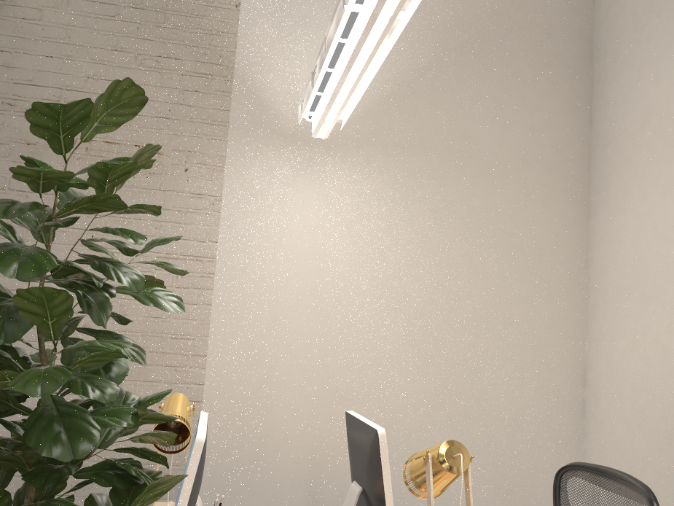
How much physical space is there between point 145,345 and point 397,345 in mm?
1232

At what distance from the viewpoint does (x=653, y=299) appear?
2956mm

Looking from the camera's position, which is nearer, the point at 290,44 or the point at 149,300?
the point at 149,300

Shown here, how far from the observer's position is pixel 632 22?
334 cm

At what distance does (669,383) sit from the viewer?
280 cm

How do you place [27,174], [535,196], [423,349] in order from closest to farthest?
[27,174]
[423,349]
[535,196]

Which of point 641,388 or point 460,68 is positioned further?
point 460,68

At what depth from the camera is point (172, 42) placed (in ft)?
10.6

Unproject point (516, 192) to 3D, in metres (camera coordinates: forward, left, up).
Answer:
(3.49, -0.97, 0.32)

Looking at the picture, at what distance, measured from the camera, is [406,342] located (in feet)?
10.7

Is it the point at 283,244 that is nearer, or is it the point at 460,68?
the point at 283,244

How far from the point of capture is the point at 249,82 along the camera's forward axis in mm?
3289

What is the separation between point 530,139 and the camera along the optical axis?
139 inches

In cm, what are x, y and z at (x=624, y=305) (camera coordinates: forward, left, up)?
(317, -140, -25)

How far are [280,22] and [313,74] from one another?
0.99 meters

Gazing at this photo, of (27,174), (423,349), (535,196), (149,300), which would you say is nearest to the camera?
(27,174)

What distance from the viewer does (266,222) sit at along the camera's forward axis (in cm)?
322

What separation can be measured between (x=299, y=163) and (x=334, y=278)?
0.61 metres

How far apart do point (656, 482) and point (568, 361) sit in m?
0.76

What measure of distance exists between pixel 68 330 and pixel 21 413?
217mm

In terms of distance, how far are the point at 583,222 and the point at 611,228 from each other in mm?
224

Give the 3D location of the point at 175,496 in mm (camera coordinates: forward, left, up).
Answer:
(2981, 751, -1129)

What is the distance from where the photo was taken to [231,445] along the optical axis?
3.06m
